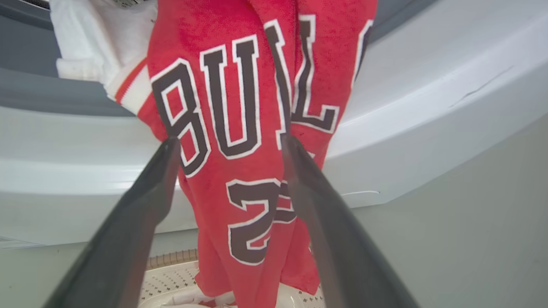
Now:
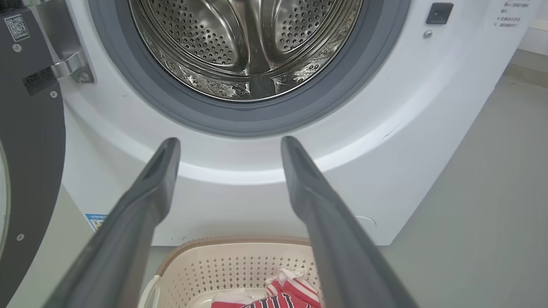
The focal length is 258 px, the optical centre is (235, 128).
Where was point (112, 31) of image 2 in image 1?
out of view
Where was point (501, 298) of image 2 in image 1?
[506, 265]
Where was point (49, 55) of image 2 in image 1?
out of view
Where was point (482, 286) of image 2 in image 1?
[486, 251]
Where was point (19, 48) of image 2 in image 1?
out of view
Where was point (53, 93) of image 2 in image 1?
out of view
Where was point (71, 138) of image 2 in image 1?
out of view
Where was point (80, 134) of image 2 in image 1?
out of view
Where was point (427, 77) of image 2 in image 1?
out of view
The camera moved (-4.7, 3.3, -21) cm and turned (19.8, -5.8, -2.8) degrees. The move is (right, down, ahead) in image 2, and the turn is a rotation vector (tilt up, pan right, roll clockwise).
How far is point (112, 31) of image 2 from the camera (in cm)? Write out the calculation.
Same point in image 1: out of view, so can't triangulate
Depth ≈ 29.0 cm
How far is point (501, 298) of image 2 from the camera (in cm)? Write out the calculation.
Same point in image 1: (506, 265)
Lens distortion: too large to triangulate
Depth ≈ 45.5 cm
